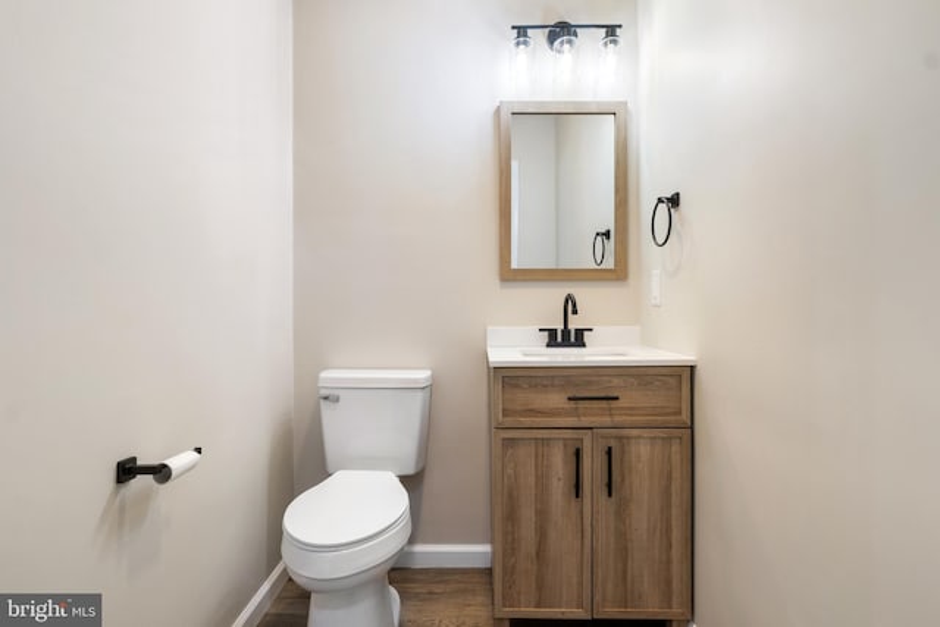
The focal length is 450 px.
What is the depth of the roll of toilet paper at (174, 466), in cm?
100.2
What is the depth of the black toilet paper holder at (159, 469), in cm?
97.6
